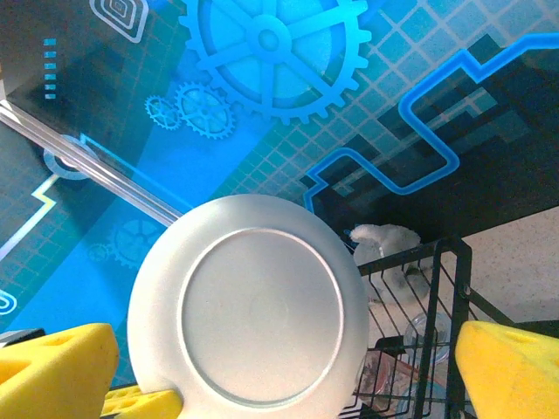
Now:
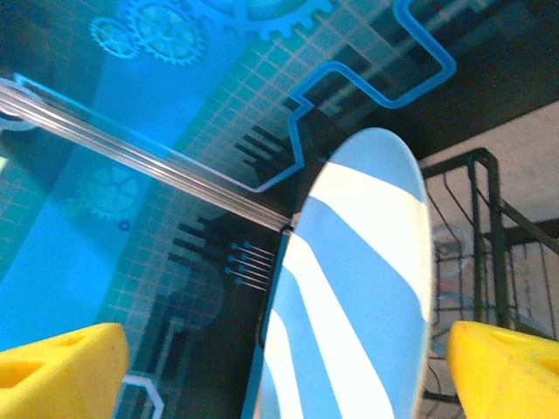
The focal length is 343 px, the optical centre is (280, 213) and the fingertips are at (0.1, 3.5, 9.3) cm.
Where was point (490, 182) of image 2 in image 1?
[458, 268]
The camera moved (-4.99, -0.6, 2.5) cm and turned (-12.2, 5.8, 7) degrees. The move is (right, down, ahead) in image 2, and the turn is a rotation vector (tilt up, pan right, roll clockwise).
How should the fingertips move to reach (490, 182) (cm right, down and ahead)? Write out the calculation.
In image 1: (458, 268)
Lens distortion: small
With the camera's turn undone = (458, 268) rotated by (12.2, -5.8, -7) degrees = (416, 175)
Disparity in x = 416 - 490 = -74 px
Pixels from centre = 416 - 280 = 136 px
Depth = (focal length * move right - pixels from centre * move ahead) / disparity = (343 * (-4.99) - 136 * 2.5) / (-74) = (-1711.57 - 340) / (-74) = -2051.57 / (-74) = 27.7 cm
Right of the camera = (x - centre x) * depth / focal length = (490 - 280) * 27.7 / 343 = 17.0 cm
Down from the camera = (y - centre y) * depth / focal length = (182 - 213) * 27.7 / 343 = -2.5 cm
From the fingertips = (right, down, depth) - fingertips = (17.0, -2.5, 27.7) - (0.1, 3.5, 9.3) = (16.9, -6.0, 18.4) cm
Between the fingers? no
